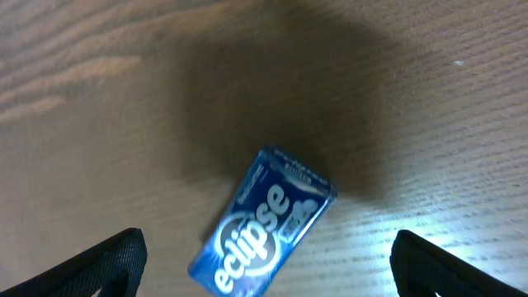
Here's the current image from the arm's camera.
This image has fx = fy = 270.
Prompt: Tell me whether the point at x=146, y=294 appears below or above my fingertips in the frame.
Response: Below.

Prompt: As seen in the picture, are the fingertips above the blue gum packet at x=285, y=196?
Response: No.

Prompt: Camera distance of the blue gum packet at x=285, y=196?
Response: About 11.2 centimetres.

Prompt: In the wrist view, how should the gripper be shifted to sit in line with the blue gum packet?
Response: Right 0.9 centimetres, up 0.5 centimetres.

